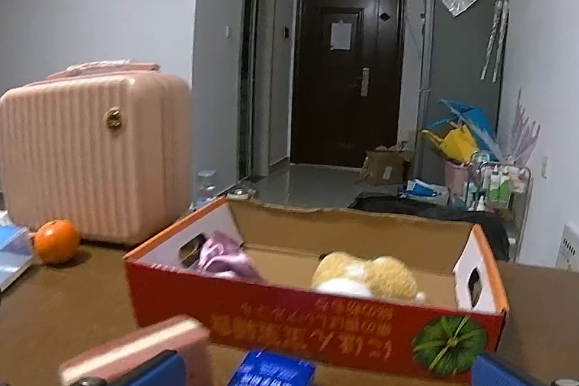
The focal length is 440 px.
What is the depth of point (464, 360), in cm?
33.0
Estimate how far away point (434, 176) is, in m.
2.989
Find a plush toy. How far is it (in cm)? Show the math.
Pixel: (340, 273)
Opposite edges: (315, 271), (416, 281)
Span in pixels = sqrt((416 - 315)^2 + (281 - 271)^2) = 101 px
Physical span: about 9.9 cm
Distance = focal length * physical span / span in pixels = 440 * 9.9 / 101 = 43.1 cm
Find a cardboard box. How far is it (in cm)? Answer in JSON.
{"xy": [436, 337], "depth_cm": 32.7}
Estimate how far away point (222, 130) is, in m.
3.195
